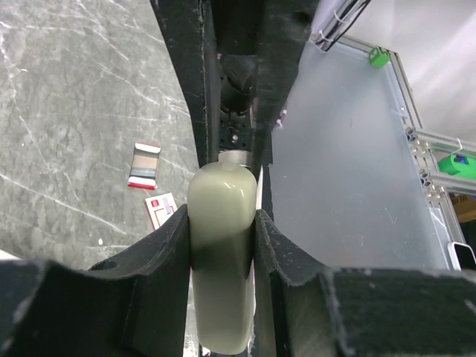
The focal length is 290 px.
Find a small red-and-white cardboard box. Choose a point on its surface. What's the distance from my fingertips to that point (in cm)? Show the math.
Where the fingertips would meet: at (225, 215), depth ≈ 14.9 cm
Small red-and-white cardboard box: at (162, 210), depth ≈ 41.0 cm
Forward = object depth - fingertip depth = 41.0 - 14.9 = 26.1 cm
Right of the fingertips ≈ -9.9 cm
Down from the fingertips ≈ 2.5 cm
Total distance = √(forward² + right² + down²) = √(26.1² + (-9.9)² + 2.5²) = 28.0 cm
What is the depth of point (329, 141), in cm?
59.9
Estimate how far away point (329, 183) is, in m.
0.553
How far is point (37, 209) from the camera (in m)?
0.366
